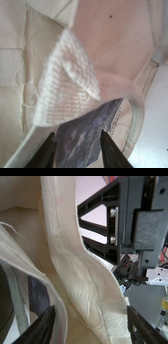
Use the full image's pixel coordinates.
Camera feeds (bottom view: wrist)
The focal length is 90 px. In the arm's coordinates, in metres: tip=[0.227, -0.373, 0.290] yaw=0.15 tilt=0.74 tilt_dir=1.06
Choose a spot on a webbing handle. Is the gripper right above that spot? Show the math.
Webbing handle: pixel (113, 314)
Going straight down, the gripper lands at: (52, 280)
Gap right in the image ≈ 0.022 m
Gap up in the image ≈ -0.003 m
Image right, in the arm's axes = (cos(yaw), sin(yaw)) = (cos(0.15), sin(0.15)) = (0.989, 0.149)
Image up, in the arm's axes = (-sin(yaw), cos(yaw)) = (-0.149, 0.989)
Move = gap right × image right + gap up × image up = 0.022 × (0.989, 0.149) + (-0.003) × (-0.149, 0.989) = (0.022, 0.000) m
Goal = tip + move = (0.227, -0.373) + (0.022, 0.000) = (0.249, -0.373) m
Distance to move = √(0.022² + 0.000²) = 0.022 m
Lined up (within 0.02 m)? 0.022 ≥ 0.02, so no
